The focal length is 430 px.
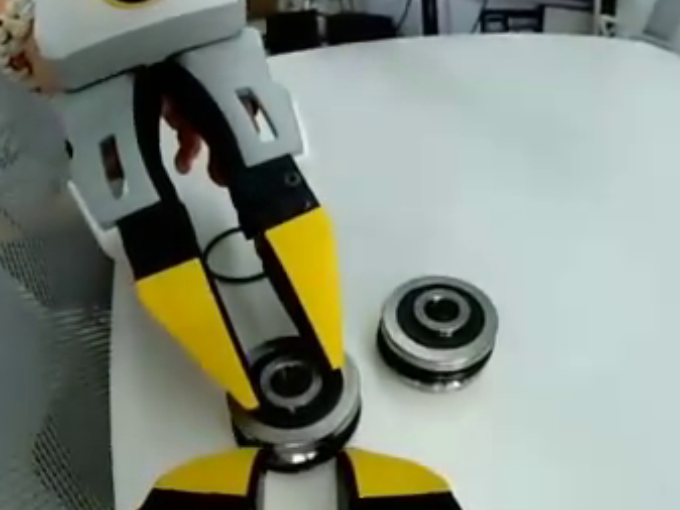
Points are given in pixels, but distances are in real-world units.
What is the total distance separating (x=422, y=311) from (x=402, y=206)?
100mm

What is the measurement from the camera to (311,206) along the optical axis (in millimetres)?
133

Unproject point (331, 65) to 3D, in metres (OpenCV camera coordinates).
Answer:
(-0.007, -0.237, 0.497)

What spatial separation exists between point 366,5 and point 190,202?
8.564 ft

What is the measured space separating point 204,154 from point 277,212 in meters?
0.202

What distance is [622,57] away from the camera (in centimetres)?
59.4

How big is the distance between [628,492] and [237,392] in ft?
0.435

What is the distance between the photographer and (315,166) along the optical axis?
276 millimetres

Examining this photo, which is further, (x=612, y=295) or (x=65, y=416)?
(x=612, y=295)

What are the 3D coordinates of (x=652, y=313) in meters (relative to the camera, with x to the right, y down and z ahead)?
(0.146, 0.028, 0.158)

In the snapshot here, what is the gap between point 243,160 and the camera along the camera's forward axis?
0.438 ft

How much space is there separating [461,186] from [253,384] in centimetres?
17.8

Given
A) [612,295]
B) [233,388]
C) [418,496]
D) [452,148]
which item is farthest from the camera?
[452,148]

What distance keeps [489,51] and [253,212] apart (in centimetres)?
56.4

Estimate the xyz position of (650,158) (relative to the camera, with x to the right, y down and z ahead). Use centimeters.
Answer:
(25.8, -7.5, 27.6)

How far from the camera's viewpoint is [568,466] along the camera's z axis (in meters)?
0.113

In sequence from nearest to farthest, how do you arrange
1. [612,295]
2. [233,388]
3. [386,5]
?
[233,388] < [612,295] < [386,5]

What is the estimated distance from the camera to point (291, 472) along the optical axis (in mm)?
119

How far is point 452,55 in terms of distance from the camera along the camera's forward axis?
52.5cm

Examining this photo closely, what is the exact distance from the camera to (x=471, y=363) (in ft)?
0.440

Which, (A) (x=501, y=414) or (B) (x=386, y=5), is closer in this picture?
(A) (x=501, y=414)

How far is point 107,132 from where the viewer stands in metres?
0.127
